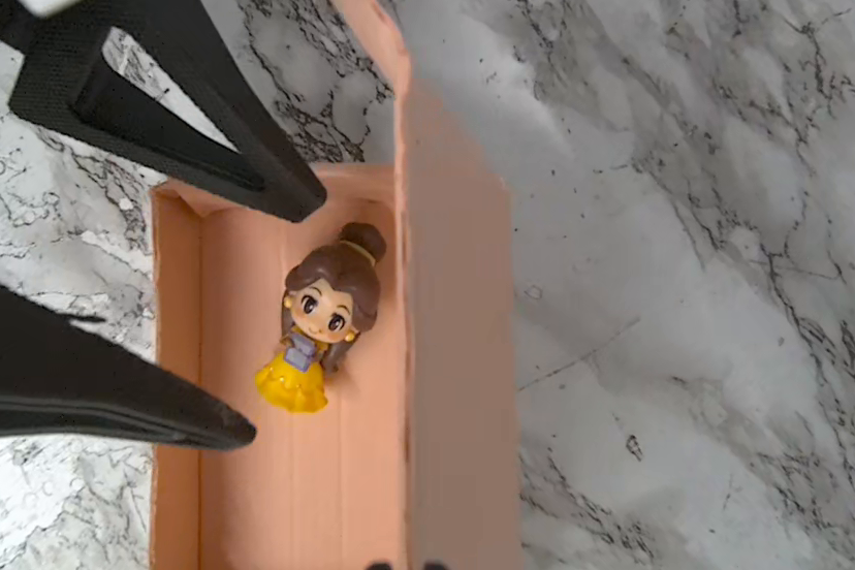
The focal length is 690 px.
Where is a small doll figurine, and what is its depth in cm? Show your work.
Position in the image: (329, 310)
Edges: (283, 304), (367, 329)
Size in pixels = sqrt((367 - 283)**2 + (329 - 304)**2) = 88 px
True size ~ 2.8 cm
Depth = focal length * true size / size in pixels = 690 * 2.8 / 88 = 22.0 cm
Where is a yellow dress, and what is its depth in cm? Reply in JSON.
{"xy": [294, 387], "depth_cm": 22.5}
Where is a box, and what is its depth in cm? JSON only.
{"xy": [356, 482], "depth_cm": 24.1}
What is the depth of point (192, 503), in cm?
23.7
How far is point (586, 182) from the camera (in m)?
0.27
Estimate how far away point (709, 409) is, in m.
0.26
